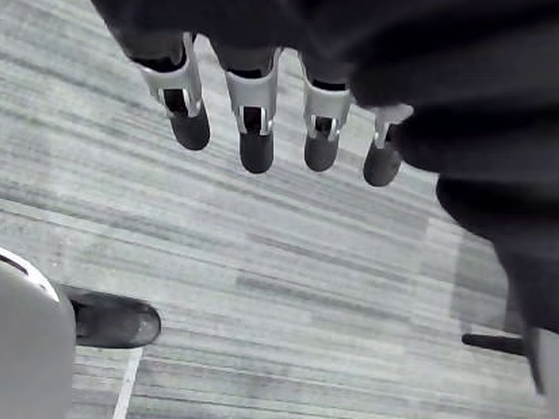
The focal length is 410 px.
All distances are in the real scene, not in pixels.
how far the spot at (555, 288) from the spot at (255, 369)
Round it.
62 cm
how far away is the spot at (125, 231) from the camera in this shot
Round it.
61 cm
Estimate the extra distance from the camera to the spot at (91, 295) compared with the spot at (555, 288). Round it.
48 cm
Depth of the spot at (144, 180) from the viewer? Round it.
62 cm
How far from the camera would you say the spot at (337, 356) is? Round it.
67 cm
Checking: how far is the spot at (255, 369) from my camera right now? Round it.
63 cm
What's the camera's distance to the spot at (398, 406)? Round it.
70 cm
